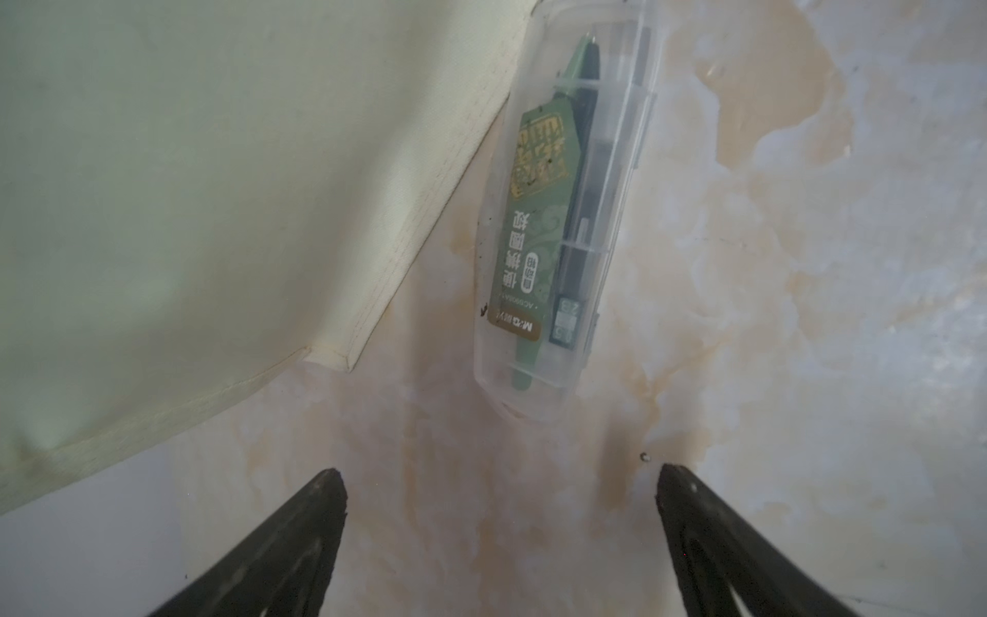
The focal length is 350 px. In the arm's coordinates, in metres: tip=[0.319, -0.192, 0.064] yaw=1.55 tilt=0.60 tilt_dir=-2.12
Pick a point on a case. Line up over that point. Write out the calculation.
Case: pixel (577, 112)
Going straight down, the gripper lands at: (563, 408)
Gap right in the picture ≈ 0.006 m
Gap up in the picture ≈ 0.100 m
Picture right, in the arm's axes = (cos(yaw), sin(yaw)) = (cos(1.55), sin(1.55)) = (0.021, 1.000)
Picture up, in the arm's axes = (-sin(yaw), cos(yaw)) = (-1.000, 0.021)
Move = gap right · picture right + gap up · picture up = 0.006 · (0.021, 1.000) + 0.100 · (-1.000, 0.021) = (-0.100, 0.008) m
New position = tip + move = (0.319, -0.192) + (-0.100, 0.008) = (0.219, -0.184) m
Length of the move = √((-0.100)² + 0.008²) = 0.100 m
Lined up before moving (within 0.02 m)? 0.100 ≥ 0.02, so no
